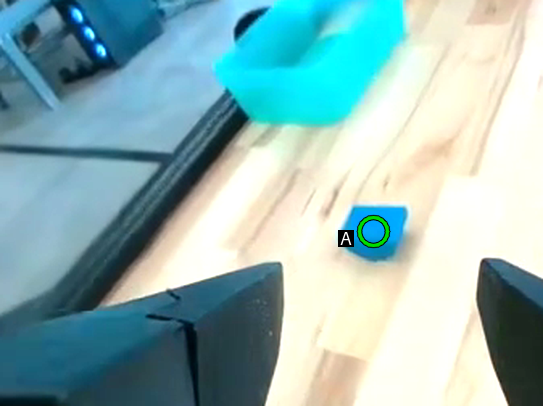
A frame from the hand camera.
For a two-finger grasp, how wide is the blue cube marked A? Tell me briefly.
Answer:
Measured across, the blue cube marked A comes to 4.2 centimetres.
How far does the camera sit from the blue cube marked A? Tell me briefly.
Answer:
The distance from the camera to the blue cube marked A is 33.2 centimetres.
